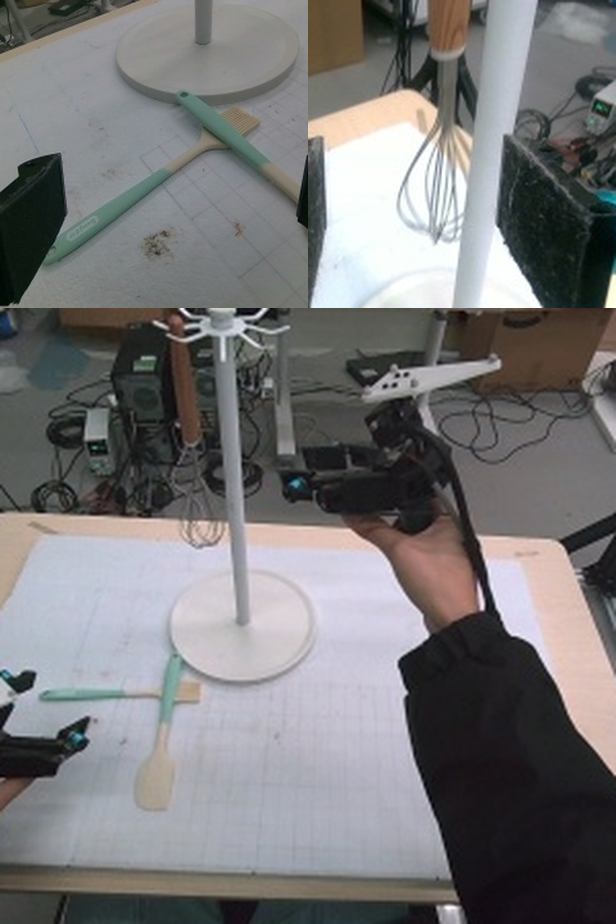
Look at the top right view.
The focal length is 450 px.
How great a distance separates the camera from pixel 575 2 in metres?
2.613

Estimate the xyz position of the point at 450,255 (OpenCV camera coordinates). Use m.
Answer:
(-0.014, 0.112, 0.501)

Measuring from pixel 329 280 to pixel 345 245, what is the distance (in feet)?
0.162

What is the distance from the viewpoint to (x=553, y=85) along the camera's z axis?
2031 millimetres

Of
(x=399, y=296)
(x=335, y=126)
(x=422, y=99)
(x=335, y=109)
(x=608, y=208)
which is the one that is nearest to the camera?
(x=608, y=208)

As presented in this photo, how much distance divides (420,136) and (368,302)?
28.8 centimetres

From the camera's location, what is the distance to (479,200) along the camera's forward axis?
252 mm

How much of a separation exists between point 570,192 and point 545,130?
1.626 metres

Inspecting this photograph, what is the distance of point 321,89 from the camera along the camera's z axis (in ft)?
6.149

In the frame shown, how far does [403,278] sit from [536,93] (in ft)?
5.270

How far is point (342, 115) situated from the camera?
70.7 cm

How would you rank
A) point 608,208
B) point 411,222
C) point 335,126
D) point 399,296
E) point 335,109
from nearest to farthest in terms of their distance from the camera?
point 608,208, point 399,296, point 411,222, point 335,126, point 335,109

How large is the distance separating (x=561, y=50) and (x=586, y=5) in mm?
525

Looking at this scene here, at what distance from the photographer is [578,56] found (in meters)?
2.242

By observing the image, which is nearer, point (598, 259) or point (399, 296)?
point (598, 259)

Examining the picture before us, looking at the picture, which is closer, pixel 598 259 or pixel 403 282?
pixel 598 259

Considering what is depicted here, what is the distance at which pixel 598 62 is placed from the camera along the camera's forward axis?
2.203 m

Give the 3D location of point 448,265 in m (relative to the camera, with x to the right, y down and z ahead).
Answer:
(-0.016, 0.121, 0.490)

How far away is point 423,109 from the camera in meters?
0.737

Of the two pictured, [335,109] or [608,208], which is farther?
[335,109]

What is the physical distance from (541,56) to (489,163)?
81.66 inches

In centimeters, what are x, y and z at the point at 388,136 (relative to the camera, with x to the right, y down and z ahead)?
(-10.9, -2.6, 65.5)

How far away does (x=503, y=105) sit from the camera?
21.2 cm
